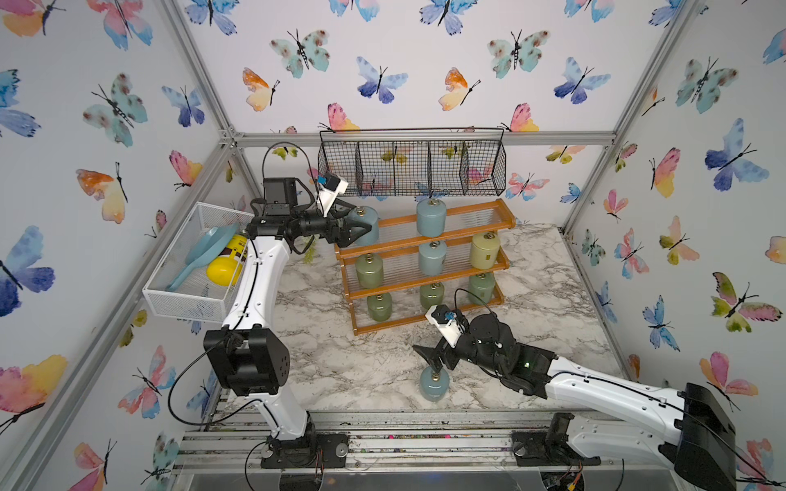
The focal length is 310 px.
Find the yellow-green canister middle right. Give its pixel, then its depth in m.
(484, 250), 0.871 m
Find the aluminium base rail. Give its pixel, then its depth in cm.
(438, 441), 78.0 cm
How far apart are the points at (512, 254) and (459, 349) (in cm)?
62.8
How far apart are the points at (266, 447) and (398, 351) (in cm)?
40.5
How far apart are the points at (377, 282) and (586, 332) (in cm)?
66.9
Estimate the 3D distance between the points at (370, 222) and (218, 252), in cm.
34.8
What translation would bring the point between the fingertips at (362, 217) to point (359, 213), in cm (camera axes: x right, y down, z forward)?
-0.7, -0.7, -0.5
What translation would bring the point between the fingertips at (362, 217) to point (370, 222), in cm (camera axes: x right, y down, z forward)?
2.0, 1.4, -0.8
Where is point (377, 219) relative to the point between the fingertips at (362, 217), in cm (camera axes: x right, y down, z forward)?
3.7, 0.6, -0.3
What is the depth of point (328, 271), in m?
1.110
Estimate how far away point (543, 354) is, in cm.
56.9
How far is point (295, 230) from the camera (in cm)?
61.6
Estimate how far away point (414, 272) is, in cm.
92.6
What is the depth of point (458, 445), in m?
0.769
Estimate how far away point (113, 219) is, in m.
0.616
